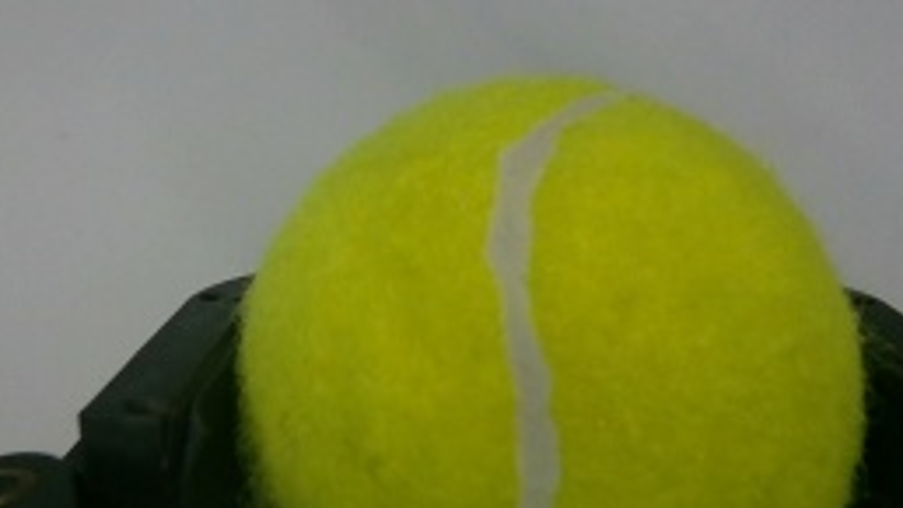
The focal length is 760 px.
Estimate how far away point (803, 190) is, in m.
0.192
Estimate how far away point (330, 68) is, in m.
0.195
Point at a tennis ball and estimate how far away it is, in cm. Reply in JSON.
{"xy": [551, 369], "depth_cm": 6.0}
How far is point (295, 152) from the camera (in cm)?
19.0
